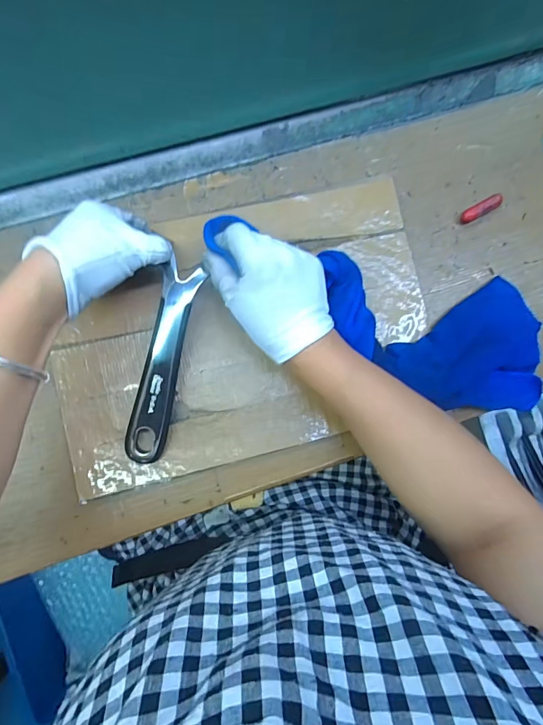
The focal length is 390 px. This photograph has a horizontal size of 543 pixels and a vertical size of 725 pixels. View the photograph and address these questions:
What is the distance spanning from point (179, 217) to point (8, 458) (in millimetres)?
262

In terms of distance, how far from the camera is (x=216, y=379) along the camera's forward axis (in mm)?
381

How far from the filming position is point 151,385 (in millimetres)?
354

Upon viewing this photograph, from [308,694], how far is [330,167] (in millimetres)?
424

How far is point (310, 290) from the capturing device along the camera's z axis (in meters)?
0.331

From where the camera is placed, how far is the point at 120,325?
375mm

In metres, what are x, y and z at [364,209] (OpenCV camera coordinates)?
(0.095, -0.156, 0.402)

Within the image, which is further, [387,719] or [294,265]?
[294,265]

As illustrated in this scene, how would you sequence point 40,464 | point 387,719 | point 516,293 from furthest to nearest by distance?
point 516,293
point 40,464
point 387,719

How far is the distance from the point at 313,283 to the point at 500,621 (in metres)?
0.253

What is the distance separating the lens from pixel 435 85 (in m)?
0.428

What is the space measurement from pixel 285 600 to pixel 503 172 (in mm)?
465

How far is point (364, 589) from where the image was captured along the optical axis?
0.695 ft

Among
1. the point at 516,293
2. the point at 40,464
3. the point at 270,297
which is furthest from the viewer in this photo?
the point at 516,293

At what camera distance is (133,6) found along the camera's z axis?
43.2cm

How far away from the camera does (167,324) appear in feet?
1.154

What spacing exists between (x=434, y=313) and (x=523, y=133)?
234 millimetres

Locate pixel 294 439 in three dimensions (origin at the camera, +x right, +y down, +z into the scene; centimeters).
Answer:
(2.2, 7.4, 37.8)

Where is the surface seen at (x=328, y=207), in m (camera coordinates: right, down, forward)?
(0.057, -0.155, 0.394)

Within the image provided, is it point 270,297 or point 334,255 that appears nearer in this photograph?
point 270,297

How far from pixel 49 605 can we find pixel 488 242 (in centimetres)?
99.0

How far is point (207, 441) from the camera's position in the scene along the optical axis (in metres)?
0.374

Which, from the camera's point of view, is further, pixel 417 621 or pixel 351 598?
pixel 351 598
